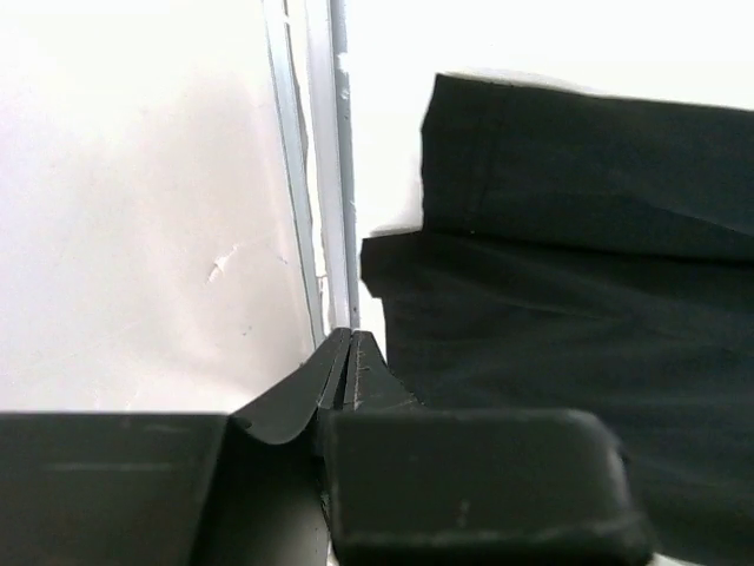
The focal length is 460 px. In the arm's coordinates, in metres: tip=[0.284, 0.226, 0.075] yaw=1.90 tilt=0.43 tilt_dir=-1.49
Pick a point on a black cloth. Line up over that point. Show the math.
Black cloth: at (574, 274)
Where the gripper would land: (420, 225)
Error right in the image ~ 0.062 m
Error up in the image ~ 0.000 m
Image right, in the arm's axes = (cos(yaw), sin(yaw)) = (cos(1.90), sin(1.90)) = (-0.323, 0.946)
Image up, in the arm's axes = (-sin(yaw), cos(yaw)) = (-0.946, -0.323)
Move = error right * image right + error up * image up = 0.062 * (-0.323, 0.946) + 0.000 * (-0.946, -0.323) = (-0.020, 0.059) m
Target = tip + move = (0.284, 0.226) + (-0.020, 0.059) = (0.264, 0.285) m
Distance to move = sqrt((-0.020)**2 + 0.059**2) = 0.062 m
Already lined up (within 0.02 m)? 0.062 >= 0.02, so no
